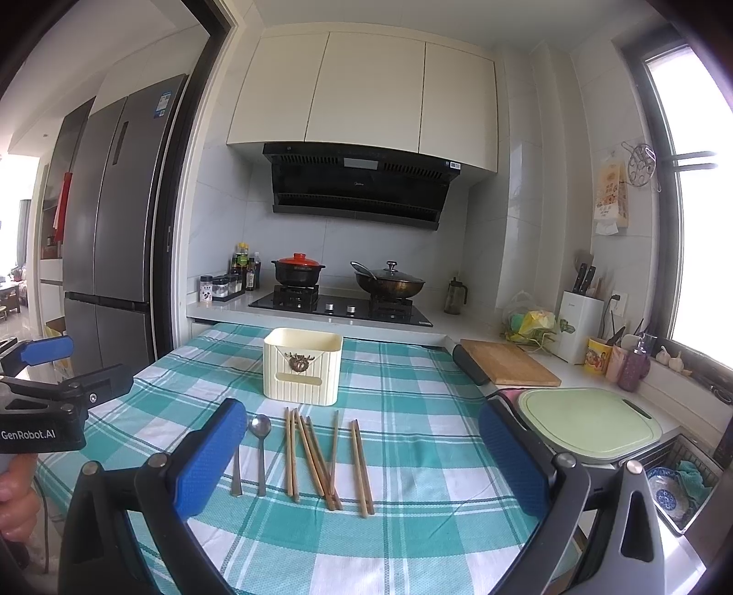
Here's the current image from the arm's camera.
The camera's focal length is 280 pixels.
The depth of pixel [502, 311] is 106.5 centimetres.
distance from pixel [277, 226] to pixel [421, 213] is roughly 77.8 centimetres
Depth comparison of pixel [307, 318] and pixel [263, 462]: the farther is pixel [307, 318].
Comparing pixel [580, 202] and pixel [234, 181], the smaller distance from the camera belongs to pixel [580, 202].
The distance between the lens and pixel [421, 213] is 135.4 centimetres.
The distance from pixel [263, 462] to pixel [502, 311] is 104.2 centimetres.
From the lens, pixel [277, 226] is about 145.5 centimetres away.
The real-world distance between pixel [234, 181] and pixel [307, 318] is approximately 83.6 centimetres.
